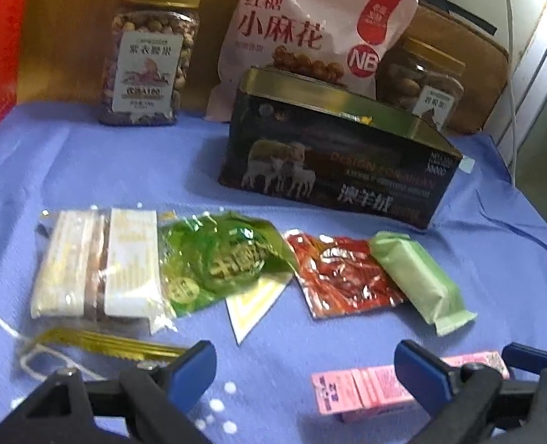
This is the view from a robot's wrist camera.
So how much further back is the crinkled green foil pouch at (222, 262) than pixel (298, 429), then? Round it. Write numbers in words.
Answer: seven centimetres
How much further away from here is pixel (491, 143) than the red foil sachet at (346, 274)? Round it. Write numbers in words.
Answer: thirty-four centimetres
Taking pixel (364, 404) as the closer one, how much farther is the pale green pillow-pack bar at (420, 284)? Round it. Write numbers in words.
Answer: eight centimetres
Report the depth value at pixel (218, 317). Round it. Write numbers in words.
Answer: twenty centimetres
how far away is pixel (218, 317) from pixel (215, 39)
Round it. Write numbers in words.
Answer: thirty-six centimetres
